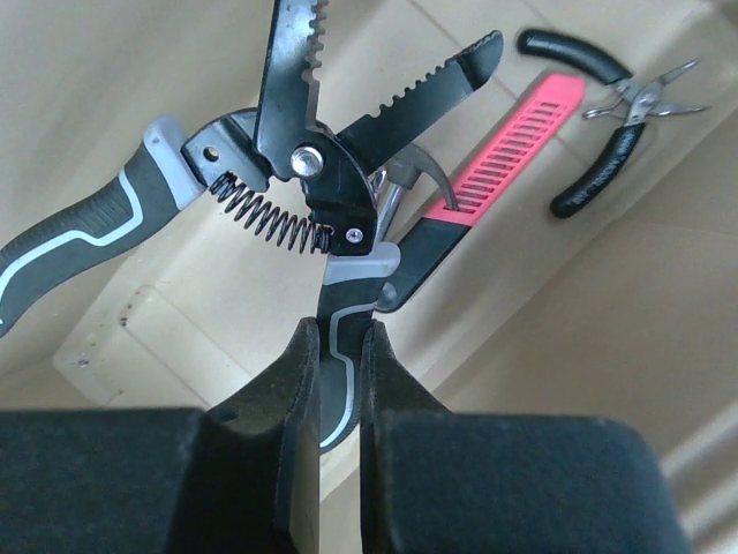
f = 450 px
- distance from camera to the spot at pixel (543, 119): 22.7 cm
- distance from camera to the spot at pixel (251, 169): 11.0 cm
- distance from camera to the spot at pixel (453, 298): 25.8 cm
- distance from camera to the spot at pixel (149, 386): 29.9 cm
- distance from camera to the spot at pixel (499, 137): 23.0 cm
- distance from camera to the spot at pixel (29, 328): 24.6 cm
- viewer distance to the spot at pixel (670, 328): 13.7 cm
